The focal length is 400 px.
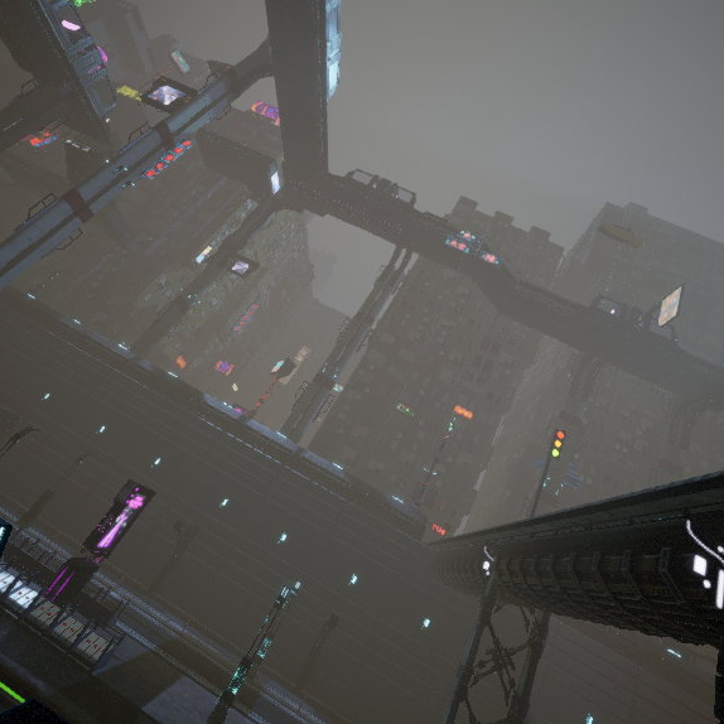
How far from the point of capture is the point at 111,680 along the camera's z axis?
15720mm

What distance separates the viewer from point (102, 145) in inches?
1663

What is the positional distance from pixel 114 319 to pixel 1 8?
3004 cm

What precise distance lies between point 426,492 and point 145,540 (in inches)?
1033

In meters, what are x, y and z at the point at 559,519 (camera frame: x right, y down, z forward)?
(6.63, 5.26, 13.41)

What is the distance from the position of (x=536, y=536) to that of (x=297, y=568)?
20850 millimetres

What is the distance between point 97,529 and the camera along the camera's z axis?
724 inches

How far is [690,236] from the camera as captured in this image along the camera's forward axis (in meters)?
64.8

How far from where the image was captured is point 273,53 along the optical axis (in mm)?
37191

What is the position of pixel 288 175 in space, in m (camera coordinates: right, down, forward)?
(-8.84, -22.44, 48.83)

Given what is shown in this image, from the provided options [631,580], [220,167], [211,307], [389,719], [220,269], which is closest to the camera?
[631,580]

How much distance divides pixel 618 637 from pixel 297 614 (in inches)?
948

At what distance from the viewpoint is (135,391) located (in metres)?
35.7

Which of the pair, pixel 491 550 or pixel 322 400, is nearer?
pixel 491 550

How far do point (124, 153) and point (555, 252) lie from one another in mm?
56901

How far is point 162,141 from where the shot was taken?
3238 centimetres

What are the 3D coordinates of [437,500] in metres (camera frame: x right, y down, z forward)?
(8.00, 14.64, 42.67)

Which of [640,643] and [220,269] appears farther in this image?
[220,269]

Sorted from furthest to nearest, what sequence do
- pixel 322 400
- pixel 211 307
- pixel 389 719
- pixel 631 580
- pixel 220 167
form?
pixel 211 307
pixel 220 167
pixel 322 400
pixel 389 719
pixel 631 580

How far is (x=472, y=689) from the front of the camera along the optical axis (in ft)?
90.4

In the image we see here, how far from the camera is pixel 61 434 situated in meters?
33.7

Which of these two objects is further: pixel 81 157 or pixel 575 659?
pixel 81 157

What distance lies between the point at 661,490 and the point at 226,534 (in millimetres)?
29733
